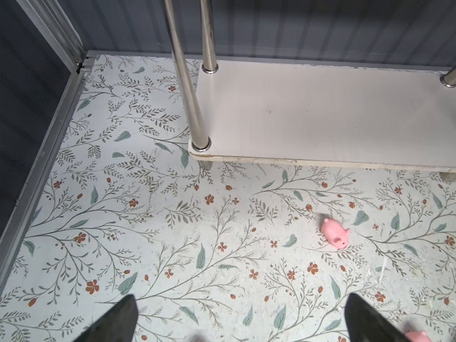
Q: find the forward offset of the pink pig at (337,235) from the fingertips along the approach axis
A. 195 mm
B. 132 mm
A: A
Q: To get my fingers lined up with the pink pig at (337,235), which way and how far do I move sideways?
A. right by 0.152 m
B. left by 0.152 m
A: A
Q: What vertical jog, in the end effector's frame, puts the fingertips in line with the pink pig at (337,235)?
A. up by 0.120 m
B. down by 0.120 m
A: B
